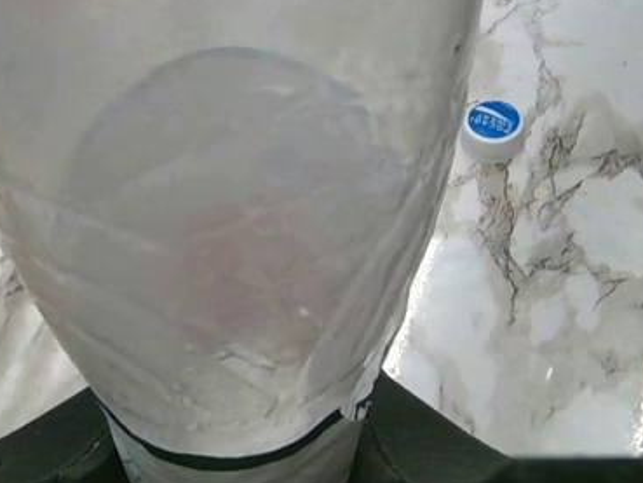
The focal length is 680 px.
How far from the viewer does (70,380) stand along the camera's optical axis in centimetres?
30.5

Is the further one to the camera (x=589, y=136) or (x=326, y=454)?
(x=589, y=136)

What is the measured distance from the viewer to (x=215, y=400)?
0.068 m

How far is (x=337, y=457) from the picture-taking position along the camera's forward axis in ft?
0.268

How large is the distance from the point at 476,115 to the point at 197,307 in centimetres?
29.8

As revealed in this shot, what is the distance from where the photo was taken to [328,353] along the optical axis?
0.232 feet

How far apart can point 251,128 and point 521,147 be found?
305 millimetres

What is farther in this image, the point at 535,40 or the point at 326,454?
the point at 535,40

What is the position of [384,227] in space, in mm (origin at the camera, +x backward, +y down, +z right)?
(-68, -1, 6)

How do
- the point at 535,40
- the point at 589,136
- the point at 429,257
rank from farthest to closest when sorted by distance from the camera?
the point at 535,40 > the point at 589,136 > the point at 429,257

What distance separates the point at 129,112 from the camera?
5.6 cm

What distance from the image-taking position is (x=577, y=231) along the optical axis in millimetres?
316

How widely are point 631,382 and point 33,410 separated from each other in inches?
10.03

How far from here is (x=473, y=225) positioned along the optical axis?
325 mm

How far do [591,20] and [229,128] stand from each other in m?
0.384

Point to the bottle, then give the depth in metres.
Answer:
[229,225], 0.060 metres

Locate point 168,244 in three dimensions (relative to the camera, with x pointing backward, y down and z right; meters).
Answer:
(-0.060, 0.000, -0.014)

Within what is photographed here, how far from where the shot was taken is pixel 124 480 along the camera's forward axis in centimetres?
8.2
